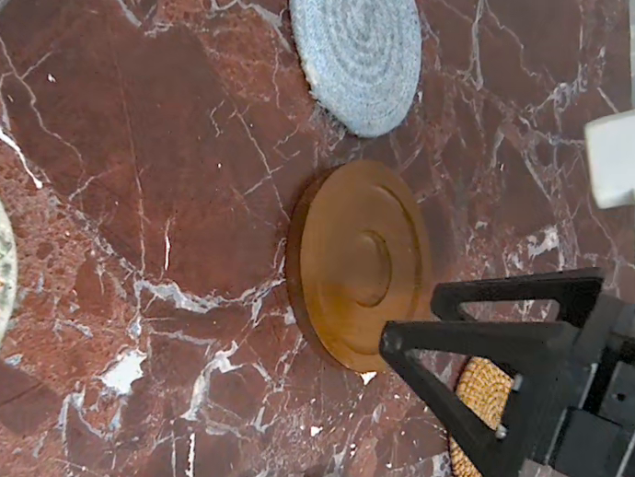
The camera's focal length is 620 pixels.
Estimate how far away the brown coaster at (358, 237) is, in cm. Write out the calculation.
True span ~ 10.7 cm
Edges: (339, 168), (380, 370)
Span in the image = sqrt((380 - 339)**2 + (370 - 168)**2) = 206 px
Depth = focal length * true span / span in the image = 620 * 10.7 / 206 = 32.2 cm
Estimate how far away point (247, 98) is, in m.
0.30
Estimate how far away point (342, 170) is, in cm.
32.6
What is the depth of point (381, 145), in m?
0.36
